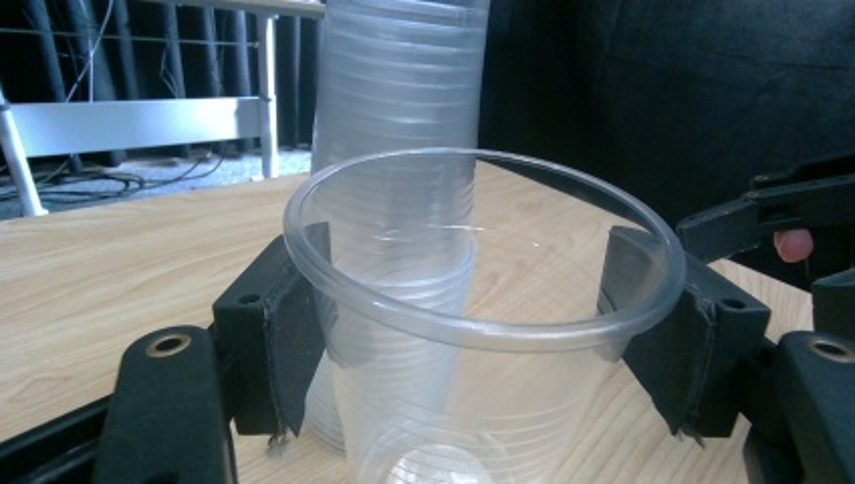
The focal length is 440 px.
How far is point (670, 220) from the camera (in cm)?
119.2
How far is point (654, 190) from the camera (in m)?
1.200
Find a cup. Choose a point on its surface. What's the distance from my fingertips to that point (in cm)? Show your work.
Where the fingertips would meet: at (467, 267), depth ≈ 11.2 cm
Cup: at (470, 378), depth ≈ 6.8 cm
Ahead = object depth - fingertip depth = 6.8 - 11.2 = -4.4 cm
Right of the fingertips ≈ -0.4 cm
Down from the fingertips ≈ 1.5 cm
Straight-line distance = √(ahead² + right² + down²) = √((-4.4)² + (-0.4)² + 1.5²) = 4.7 cm
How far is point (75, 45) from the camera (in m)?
1.529
